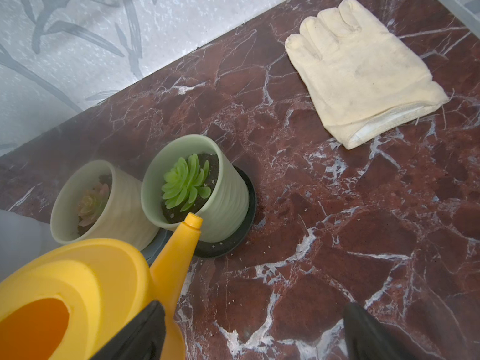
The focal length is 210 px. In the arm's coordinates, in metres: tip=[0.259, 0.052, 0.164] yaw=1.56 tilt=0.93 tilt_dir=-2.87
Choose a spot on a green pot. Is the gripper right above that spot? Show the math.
Green pot: at (223, 212)
Going straight down, the gripper lands at: (305, 298)
Offset right in the picture ≈ -0.070 m
Offset up in the picture ≈ 0.078 m
Picture right, in the arm's axes = (cos(yaw), sin(yaw)) = (cos(1.56), sin(1.56)) = (0.011, 1.000)
Picture up, in the arm's axes = (-sin(yaw), cos(yaw)) = (-1.000, 0.011)
Move = offset right · picture right + offset up · picture up = -0.070 · (0.011, 1.000) + 0.078 · (-1.000, 0.011) = (-0.079, -0.069) m
Target = tip + move = (0.259, 0.052) + (-0.079, -0.069) = (0.180, -0.017) m
Distance to move = √((-0.079)² + (-0.069)²) = 0.105 m
Lined up (within 0.02 m)? 0.105 ≥ 0.02, so no
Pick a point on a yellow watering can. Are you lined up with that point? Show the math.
Yellow watering can: at (52, 291)
Going straight down, the gripper lands at: (305, 298)
Offset right in the picture ≈ -0.121 m
Offset up in the picture ≈ 0.006 m
Picture right, in the arm's axes = (cos(yaw), sin(yaw)) = (cos(1.56), sin(1.56)) = (0.011, 1.000)
Picture up, in the arm's axes = (-sin(yaw), cos(yaw)) = (-1.000, 0.011)
Move = offset right · picture right + offset up · picture up = -0.121 · (0.011, 1.000) + 0.006 · (-1.000, 0.011) = (-0.007, -0.121) m
Target = tip + move = (0.259, 0.052) + (-0.007, -0.121) = (0.252, -0.069) m
Distance to move = √((-0.007)² + (-0.121)²) = 0.121 m
Lined up (within 0.02 m)? 0.121 ≥ 0.02, so no
